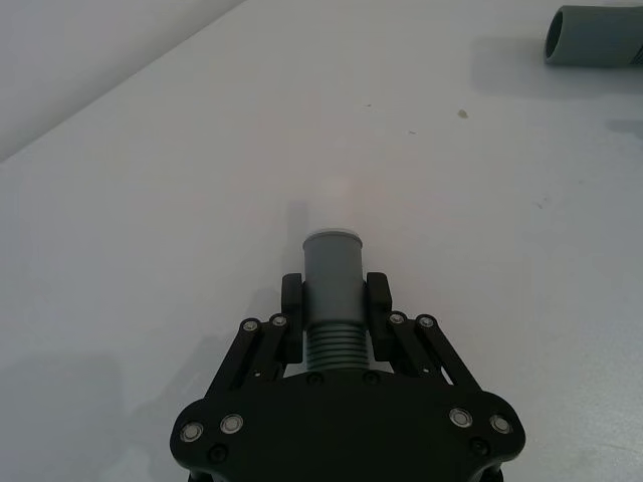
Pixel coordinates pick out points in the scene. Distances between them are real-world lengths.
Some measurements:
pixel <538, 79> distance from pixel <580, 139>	1.8 in
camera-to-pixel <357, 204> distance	7.3 in
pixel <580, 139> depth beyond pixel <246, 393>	4.3 in
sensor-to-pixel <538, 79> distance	8.9 in
